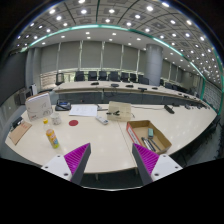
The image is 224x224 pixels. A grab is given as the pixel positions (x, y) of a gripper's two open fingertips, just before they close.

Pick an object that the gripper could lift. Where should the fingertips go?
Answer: [[41, 124], [50, 125]]

